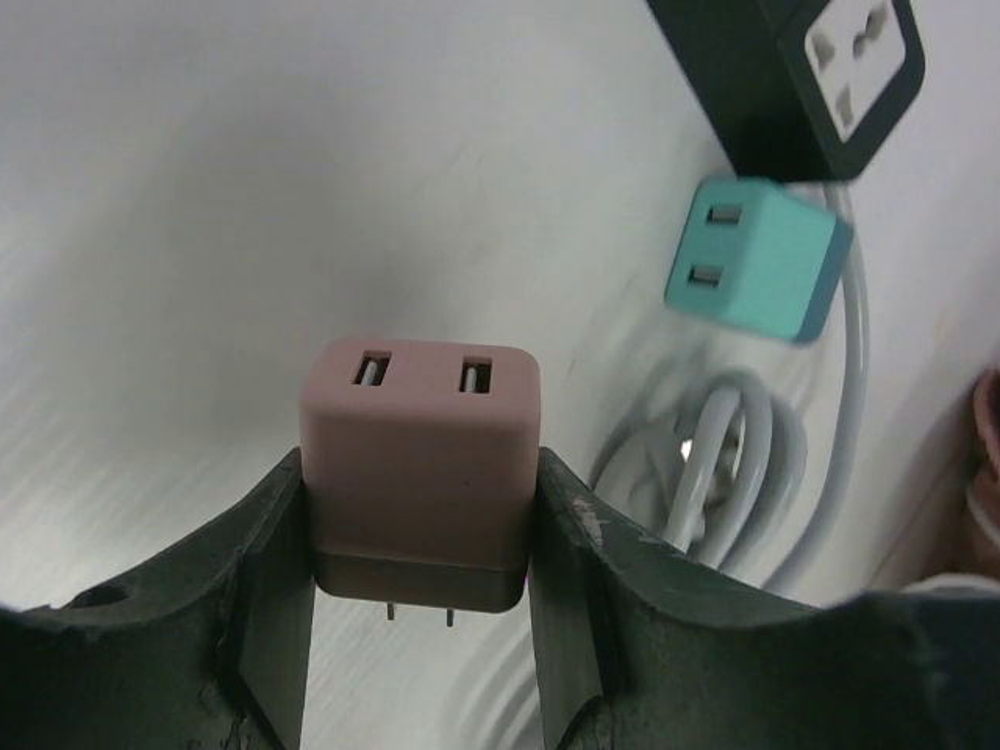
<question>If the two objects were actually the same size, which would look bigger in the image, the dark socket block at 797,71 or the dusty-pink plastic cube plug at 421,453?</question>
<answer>the dusty-pink plastic cube plug</answer>
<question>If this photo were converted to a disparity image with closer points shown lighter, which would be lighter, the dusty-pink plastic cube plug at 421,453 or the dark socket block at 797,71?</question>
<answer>the dusty-pink plastic cube plug</answer>
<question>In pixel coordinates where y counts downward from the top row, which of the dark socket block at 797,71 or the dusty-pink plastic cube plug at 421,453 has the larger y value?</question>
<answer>the dusty-pink plastic cube plug</answer>
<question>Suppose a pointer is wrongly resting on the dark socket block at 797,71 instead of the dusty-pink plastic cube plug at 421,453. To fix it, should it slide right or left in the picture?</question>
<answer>left</answer>
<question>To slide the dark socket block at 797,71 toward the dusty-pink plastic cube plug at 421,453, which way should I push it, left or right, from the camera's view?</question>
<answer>left</answer>
